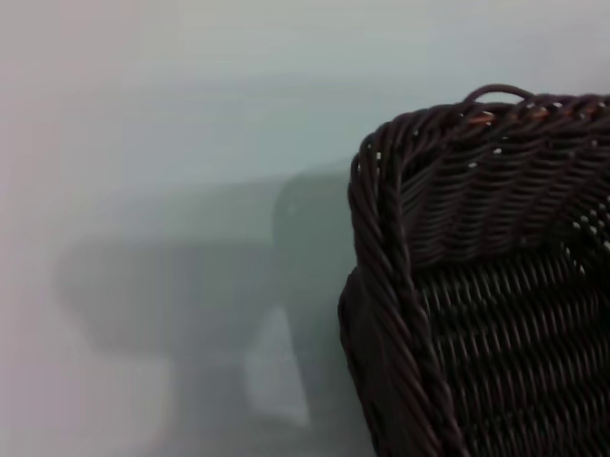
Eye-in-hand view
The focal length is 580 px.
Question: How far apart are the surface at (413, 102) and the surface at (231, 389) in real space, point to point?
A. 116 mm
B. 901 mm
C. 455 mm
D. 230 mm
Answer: D.

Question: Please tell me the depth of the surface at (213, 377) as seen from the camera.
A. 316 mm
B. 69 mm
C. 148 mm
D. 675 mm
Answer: A.

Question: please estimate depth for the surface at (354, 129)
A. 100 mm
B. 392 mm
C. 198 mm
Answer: B.

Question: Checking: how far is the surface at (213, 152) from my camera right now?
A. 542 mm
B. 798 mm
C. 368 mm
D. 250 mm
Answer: C.

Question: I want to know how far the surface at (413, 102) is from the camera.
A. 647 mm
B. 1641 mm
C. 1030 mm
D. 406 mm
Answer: D.

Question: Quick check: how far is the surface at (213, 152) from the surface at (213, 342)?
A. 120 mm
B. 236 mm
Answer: A.

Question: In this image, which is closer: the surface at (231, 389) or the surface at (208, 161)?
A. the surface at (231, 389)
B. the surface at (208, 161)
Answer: A.

